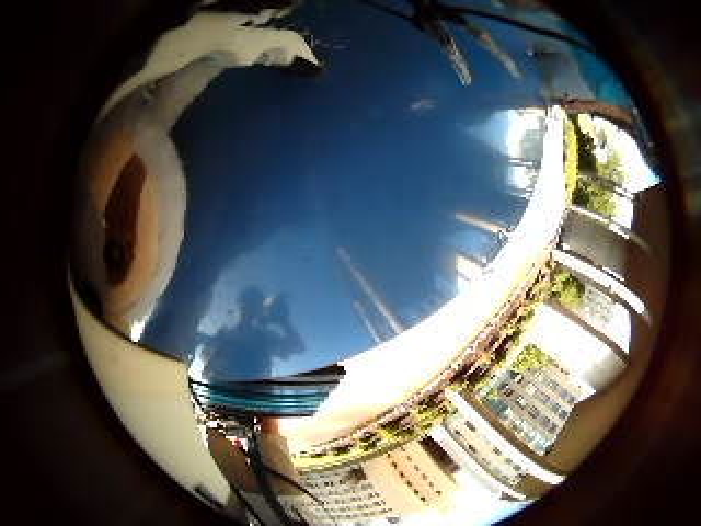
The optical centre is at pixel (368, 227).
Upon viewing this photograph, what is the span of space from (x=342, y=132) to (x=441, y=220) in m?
0.088

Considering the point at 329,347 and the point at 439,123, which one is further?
the point at 329,347

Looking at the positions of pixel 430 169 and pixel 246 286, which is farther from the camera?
pixel 430 169

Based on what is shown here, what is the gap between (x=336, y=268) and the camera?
90 mm

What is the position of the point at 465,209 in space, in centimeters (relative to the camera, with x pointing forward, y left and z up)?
(12.4, -8.4, 2.9)

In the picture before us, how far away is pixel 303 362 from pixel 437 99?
0.685ft

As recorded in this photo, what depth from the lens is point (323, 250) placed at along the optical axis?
8.4cm

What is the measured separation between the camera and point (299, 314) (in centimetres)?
9.0

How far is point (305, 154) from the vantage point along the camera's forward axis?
0.219 ft

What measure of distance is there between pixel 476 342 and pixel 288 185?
5140 millimetres

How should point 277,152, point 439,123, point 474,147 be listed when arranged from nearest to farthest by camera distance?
point 277,152, point 439,123, point 474,147

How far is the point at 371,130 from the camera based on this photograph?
0.243ft

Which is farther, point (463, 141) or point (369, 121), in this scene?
point (463, 141)

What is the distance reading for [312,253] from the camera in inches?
3.21

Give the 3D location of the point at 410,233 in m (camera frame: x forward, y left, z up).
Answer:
(0.106, -0.030, 0.007)

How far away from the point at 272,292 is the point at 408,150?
0.109 metres

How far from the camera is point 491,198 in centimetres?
13.9

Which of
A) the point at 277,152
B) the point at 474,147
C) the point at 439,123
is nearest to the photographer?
the point at 277,152

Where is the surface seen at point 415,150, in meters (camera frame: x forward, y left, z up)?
(0.087, -0.029, 0.056)

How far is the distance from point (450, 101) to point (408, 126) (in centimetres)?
5.1

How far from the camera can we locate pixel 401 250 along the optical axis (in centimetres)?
10.8

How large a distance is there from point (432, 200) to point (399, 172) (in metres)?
0.033

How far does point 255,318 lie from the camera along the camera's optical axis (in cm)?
7.9
